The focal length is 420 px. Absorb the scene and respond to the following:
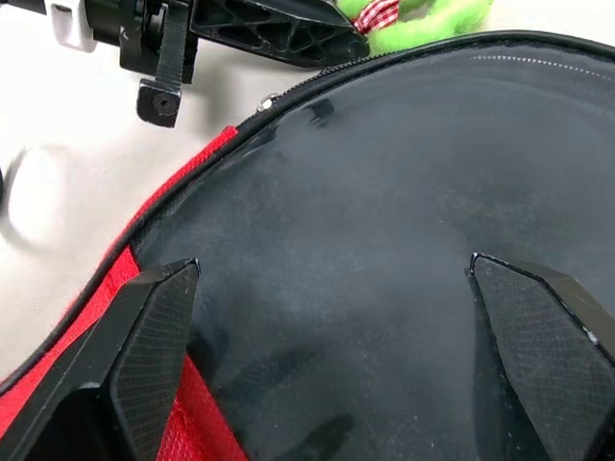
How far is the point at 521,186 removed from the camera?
12.0cm

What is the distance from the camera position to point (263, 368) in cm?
9.9

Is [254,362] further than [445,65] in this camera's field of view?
No

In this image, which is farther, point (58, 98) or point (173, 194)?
point (58, 98)

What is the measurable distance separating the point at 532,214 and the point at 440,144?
0.032m

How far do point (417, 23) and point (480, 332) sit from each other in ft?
0.398

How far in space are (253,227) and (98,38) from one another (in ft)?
0.321

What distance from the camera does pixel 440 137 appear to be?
127 millimetres

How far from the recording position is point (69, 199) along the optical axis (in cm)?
16.6

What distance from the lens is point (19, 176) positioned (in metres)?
0.176

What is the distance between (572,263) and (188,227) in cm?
10.2

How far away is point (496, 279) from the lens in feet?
0.310

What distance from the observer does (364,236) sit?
4.55 inches

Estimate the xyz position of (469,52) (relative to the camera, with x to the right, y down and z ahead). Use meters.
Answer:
(0.052, -0.057, 0.134)

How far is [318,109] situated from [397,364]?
8.0 centimetres

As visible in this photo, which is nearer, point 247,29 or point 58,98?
point 247,29

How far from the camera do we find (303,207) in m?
0.120

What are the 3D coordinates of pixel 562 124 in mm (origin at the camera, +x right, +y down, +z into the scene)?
(76, -32, 126)

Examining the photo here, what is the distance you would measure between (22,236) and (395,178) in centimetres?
14.5

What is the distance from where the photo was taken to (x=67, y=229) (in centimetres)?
15.8

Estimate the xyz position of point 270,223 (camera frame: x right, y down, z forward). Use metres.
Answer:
(-0.010, -0.002, 0.117)

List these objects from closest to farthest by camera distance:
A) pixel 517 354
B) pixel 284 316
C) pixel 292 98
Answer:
1. pixel 517 354
2. pixel 284 316
3. pixel 292 98

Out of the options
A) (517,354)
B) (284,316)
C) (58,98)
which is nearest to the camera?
(517,354)
